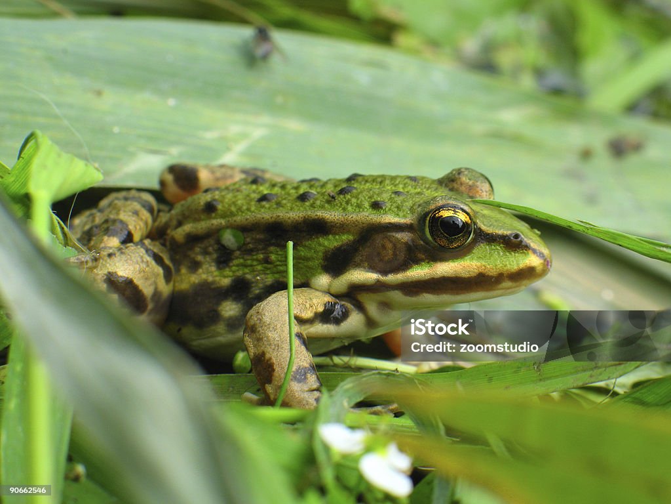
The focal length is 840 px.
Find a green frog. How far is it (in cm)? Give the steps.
Pixel: (333, 258)
Edge pixels: (85, 265), (548, 252)
Size in the image = √((548 − 85)² + (265 − 252)²) = 463 px
True size ≈ 6.8 cm
Depth = focal length × true size ÷ size in the image = 840 × 6.8 ÷ 463 = 12.3 cm
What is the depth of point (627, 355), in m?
0.109
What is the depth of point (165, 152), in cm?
14.6
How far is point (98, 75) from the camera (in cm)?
15.3
